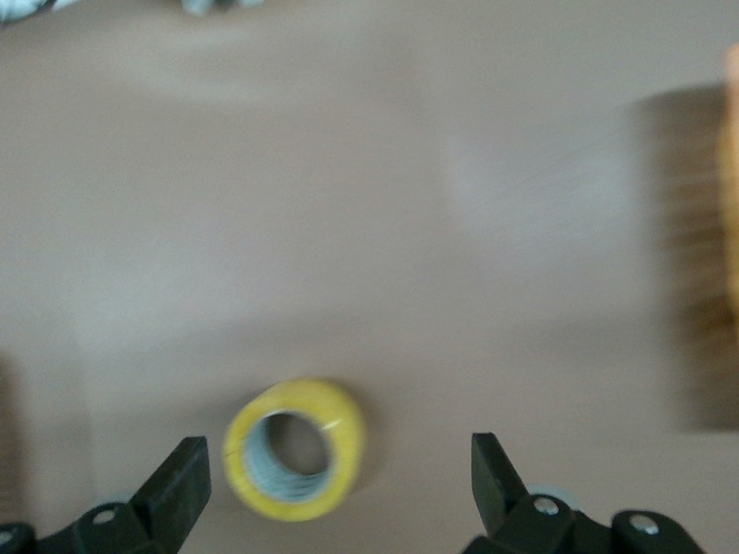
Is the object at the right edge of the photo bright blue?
No, the object at the right edge is orange-yellow.

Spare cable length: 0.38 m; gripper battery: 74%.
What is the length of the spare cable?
The spare cable is 0.38 m long.

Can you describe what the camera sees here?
A roll of yellow tape rests on a plain, slightly shiny greyish surface, between two black gripper fingers at the bottom of the view. Part of an orange-yellow object shows at the right edge with a dark shadow beside it, and bits of pale objects show along the top. The picture is somewhat blurry.

Tell me how far into the scene the tape at (x=295, y=448) sits, measured from the camera. Measure in millimetres. Roughly is fine.
412 millimeters.

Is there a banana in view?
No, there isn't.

Let me know the depth of the spot at pixel (x=637, y=401). Measure in millimetres. Roughly is fine.
376 millimeters.

Can you measure the tape at (x=295, y=448) to the spot at pixel (x=318, y=500), in millimetres? Roughly is fine.
61 millimeters.

